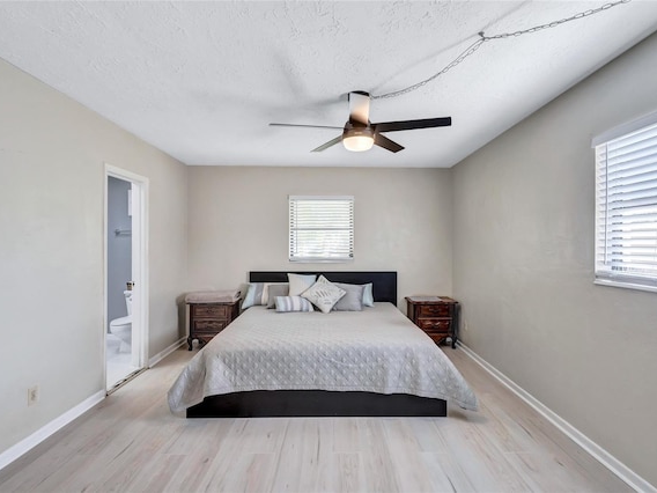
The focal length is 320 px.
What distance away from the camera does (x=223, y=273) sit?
4.67 m

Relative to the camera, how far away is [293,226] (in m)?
4.69

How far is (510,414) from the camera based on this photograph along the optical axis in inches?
101

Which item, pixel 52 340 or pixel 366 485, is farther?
pixel 52 340

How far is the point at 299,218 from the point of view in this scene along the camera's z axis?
4693 millimetres

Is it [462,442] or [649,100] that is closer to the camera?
[649,100]

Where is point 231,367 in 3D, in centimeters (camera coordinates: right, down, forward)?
(-77, 97, 257)

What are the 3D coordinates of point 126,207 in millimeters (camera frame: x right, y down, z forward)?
(-2998, -580, 4800)

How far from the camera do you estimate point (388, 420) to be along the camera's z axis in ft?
8.28

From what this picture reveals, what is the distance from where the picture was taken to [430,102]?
251 centimetres

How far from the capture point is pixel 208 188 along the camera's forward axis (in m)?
4.67

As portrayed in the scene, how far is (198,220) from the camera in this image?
4.68 metres

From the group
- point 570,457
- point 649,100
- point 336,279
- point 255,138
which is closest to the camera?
point 649,100

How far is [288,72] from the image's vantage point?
208cm

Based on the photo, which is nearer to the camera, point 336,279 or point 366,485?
point 366,485

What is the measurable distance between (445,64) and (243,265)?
363 centimetres

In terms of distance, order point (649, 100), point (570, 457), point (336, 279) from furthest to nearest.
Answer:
1. point (336, 279)
2. point (570, 457)
3. point (649, 100)

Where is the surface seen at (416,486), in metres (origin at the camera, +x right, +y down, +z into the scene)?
(0.52, 1.39, 1.83)

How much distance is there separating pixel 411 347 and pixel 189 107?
8.88 feet

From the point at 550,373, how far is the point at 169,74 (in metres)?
3.57

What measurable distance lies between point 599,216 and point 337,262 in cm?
314

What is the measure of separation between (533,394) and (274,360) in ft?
7.30

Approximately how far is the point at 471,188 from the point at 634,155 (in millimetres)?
2243
